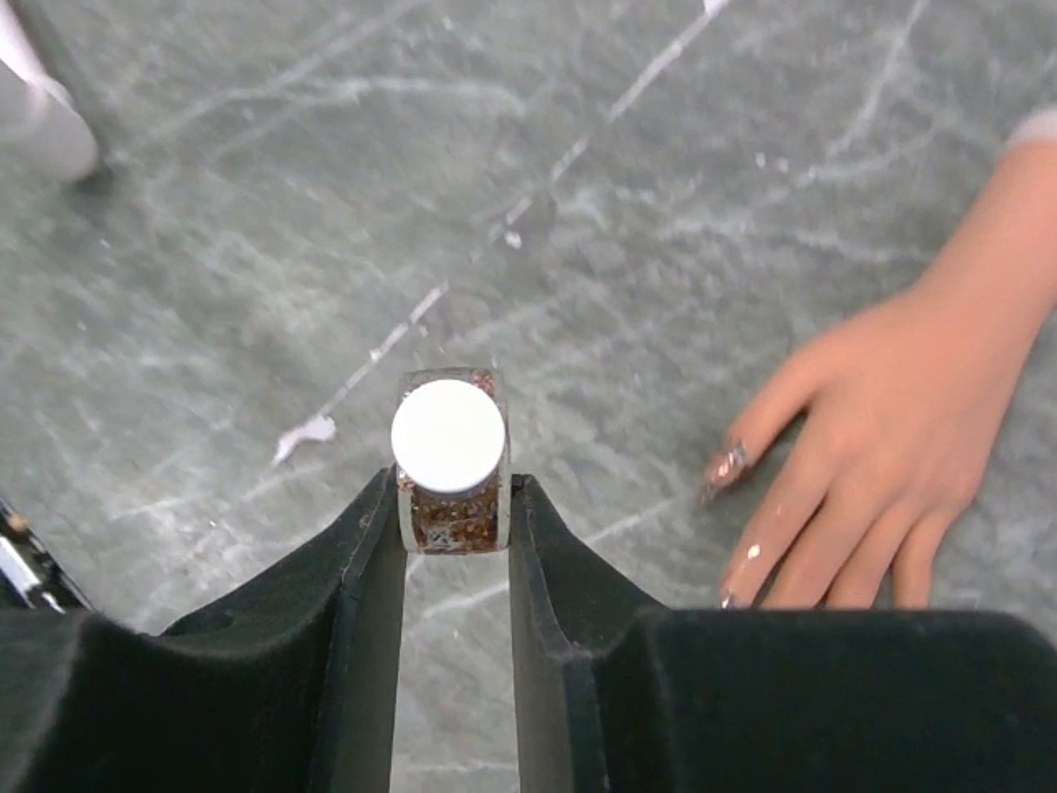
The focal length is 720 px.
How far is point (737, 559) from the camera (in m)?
0.276
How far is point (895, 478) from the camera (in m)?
0.269
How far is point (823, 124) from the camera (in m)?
0.337
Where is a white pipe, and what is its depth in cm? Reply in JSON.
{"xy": [22, 106], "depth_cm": 31.7}
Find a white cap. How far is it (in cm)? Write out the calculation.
Position in the image: (445, 428)
Edges: (448, 380), (448, 493)
Span in the image = 493 - 380 = 113 px
Physical span ≈ 1.5 cm
Distance from the camera = focal length · physical span / span in the image = 720 · 1.5 / 113 = 9.6 cm
